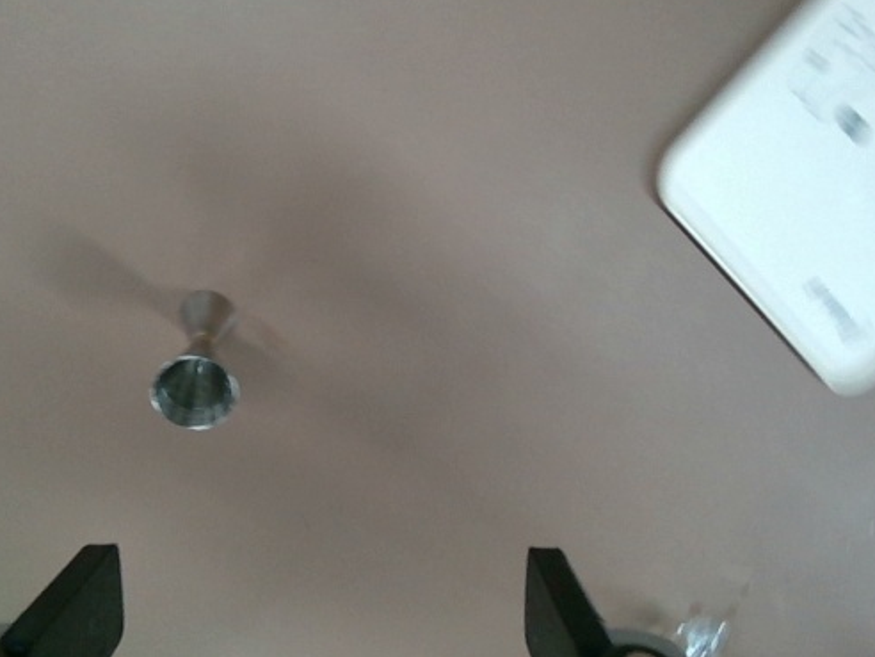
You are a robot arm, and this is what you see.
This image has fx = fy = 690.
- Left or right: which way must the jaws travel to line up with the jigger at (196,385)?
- left
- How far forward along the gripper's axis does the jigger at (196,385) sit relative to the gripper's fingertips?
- 23.6 cm
